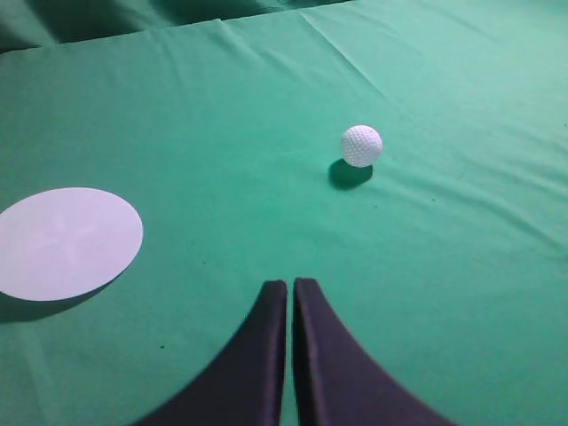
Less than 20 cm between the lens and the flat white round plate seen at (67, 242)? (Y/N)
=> N
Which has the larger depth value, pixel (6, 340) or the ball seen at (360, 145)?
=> the ball seen at (360, 145)
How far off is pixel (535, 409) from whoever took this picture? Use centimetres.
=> 26.2 cm
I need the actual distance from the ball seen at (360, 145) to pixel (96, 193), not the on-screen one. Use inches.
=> 9.5 in
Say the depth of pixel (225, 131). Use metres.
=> 0.475 m
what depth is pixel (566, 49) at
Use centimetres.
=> 61.8 cm
